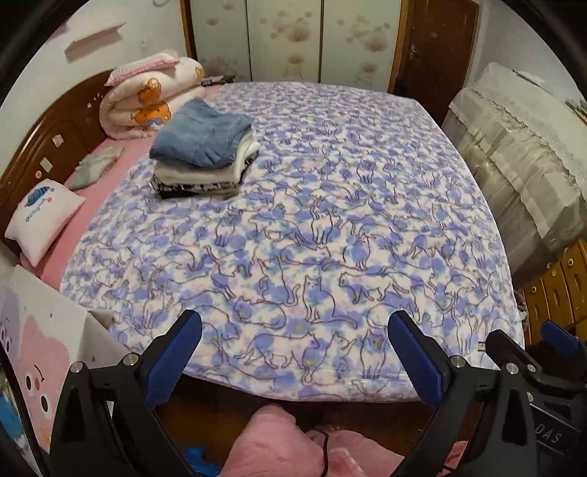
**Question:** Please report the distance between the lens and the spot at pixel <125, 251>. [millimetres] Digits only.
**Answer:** 526

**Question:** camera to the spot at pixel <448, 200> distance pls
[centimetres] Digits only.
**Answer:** 63.4

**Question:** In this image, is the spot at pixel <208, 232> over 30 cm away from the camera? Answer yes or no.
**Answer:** Yes

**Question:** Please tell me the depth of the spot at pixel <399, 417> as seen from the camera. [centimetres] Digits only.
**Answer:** 71.2

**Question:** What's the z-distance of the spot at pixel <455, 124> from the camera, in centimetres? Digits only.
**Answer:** 137.6

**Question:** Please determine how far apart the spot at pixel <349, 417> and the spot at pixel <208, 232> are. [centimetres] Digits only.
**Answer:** 88.6

